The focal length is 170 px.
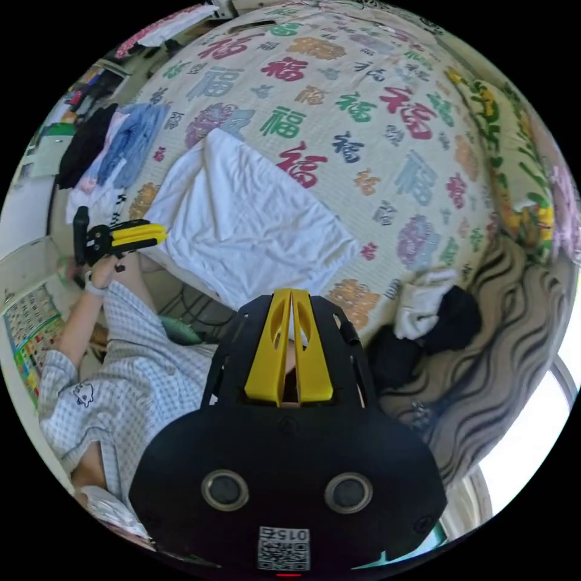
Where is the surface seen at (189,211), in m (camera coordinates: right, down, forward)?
(-0.256, -0.208, 0.354)

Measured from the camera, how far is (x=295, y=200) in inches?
13.94

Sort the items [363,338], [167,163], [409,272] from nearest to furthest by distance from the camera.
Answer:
1. [167,163]
2. [409,272]
3. [363,338]

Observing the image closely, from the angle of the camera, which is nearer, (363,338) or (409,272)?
(409,272)

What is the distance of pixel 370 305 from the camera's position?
477mm

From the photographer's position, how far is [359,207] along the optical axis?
1.187ft

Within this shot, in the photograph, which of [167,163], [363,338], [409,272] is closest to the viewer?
[167,163]

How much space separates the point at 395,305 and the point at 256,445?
56.2 cm

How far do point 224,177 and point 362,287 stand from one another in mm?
454

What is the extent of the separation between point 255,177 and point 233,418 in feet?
1.39

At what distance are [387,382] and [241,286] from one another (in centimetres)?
60.4

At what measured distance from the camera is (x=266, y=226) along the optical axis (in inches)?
14.77

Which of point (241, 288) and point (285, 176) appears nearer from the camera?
point (285, 176)

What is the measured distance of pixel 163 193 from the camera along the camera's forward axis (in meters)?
0.33

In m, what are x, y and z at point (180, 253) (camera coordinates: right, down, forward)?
(-0.298, -0.111, 0.393)

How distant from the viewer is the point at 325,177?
33.3 cm

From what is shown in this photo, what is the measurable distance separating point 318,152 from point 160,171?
1.350ft

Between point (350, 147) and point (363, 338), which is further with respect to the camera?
point (363, 338)

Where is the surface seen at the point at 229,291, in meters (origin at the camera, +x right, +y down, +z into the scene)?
(-0.166, -0.009, 0.438)

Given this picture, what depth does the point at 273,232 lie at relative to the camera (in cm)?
38.0

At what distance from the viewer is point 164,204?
0.34m

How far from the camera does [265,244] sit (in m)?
0.39

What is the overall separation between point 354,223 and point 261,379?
412 mm
